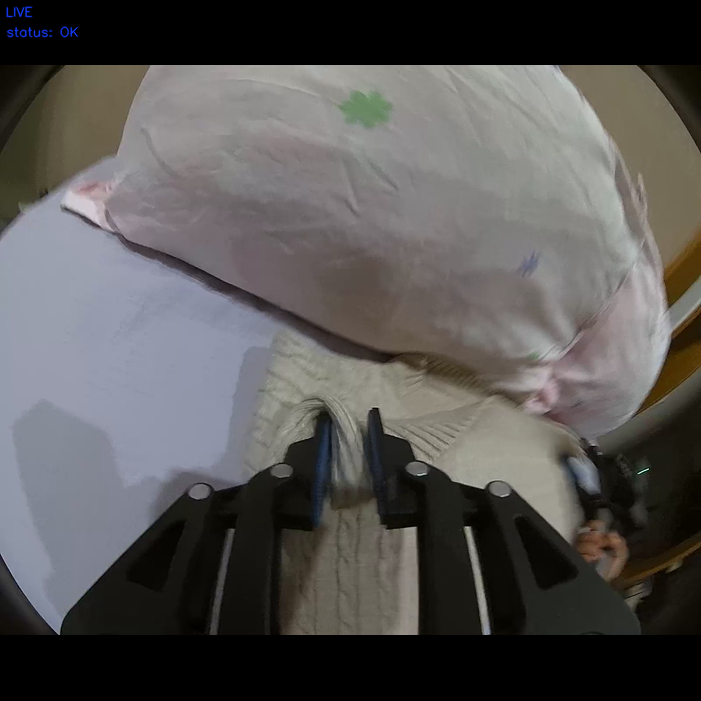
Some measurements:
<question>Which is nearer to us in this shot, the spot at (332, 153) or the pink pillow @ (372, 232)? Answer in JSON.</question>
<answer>{"result": "spot at (332, 153)"}</answer>
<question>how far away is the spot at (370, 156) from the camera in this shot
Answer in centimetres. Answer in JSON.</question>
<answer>{"result_cm": 11.0}</answer>
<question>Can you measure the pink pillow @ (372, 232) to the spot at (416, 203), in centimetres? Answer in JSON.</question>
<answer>{"result_cm": 3.0}</answer>
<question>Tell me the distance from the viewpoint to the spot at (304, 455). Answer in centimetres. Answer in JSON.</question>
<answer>{"result_cm": 8.8}</answer>
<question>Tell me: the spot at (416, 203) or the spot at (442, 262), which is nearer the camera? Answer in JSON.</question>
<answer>{"result": "spot at (416, 203)"}</answer>
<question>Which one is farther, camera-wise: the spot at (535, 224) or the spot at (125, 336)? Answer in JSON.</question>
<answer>{"result": "spot at (535, 224)"}</answer>
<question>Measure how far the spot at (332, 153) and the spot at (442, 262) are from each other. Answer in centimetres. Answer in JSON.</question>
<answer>{"result_cm": 9.1}</answer>
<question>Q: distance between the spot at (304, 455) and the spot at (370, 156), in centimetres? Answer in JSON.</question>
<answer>{"result_cm": 13.9}</answer>
